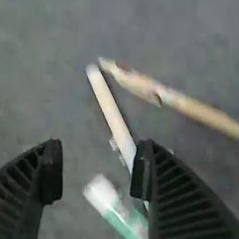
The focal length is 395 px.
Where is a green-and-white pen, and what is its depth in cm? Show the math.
Location: (112, 208)
Opposite edges: (112, 226), (130, 209)
Size in pixels = √((130 - 112)² + (226 - 209)²) = 25 px
Physical size ≈ 1.7 cm
Depth = focal length · physical size / size in pixels = 395 · 1.7 / 25 = 26.9 cm
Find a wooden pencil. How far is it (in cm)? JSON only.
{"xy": [183, 102], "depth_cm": 31.3}
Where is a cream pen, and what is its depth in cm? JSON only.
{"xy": [109, 105], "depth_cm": 29.8}
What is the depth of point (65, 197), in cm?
27.6
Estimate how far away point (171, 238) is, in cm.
8.6
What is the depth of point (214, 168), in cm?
29.3
